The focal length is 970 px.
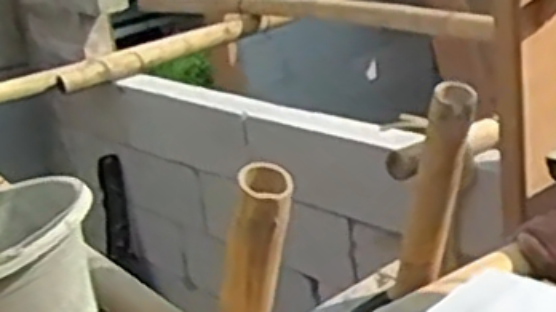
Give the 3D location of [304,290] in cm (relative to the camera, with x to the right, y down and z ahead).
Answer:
(6.0, 30.7, 222.0)

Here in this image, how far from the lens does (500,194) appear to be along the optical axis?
179.0 centimetres

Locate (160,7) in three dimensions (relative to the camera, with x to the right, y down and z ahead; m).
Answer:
(-0.338, -0.427, 2.818)

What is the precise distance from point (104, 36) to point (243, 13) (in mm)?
431

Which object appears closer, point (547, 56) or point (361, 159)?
point (547, 56)

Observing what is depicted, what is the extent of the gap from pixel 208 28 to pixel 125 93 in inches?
12.19

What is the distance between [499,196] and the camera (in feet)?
5.99

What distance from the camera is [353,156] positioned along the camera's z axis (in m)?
2.17

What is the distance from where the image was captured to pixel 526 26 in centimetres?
159.8

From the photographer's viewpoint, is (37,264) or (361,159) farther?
(361,159)

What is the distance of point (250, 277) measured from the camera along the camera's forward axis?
1.04 meters

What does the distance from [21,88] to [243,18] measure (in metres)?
0.67

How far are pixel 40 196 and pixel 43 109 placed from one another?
4.821 feet

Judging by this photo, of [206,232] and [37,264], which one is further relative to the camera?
[206,232]

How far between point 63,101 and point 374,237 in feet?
3.29

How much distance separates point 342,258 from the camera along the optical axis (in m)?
2.25

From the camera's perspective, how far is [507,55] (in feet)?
5.54

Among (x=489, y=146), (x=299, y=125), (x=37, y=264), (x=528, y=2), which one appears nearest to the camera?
(x=37, y=264)

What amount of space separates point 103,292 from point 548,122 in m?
0.93

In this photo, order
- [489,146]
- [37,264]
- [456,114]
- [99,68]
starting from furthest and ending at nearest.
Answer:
[99,68] > [489,146] > [456,114] > [37,264]

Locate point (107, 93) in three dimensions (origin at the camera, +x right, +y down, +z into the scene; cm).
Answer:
(-46.2, -16.9, 265.5)

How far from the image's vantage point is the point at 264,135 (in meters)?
2.15

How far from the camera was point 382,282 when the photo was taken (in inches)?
53.63
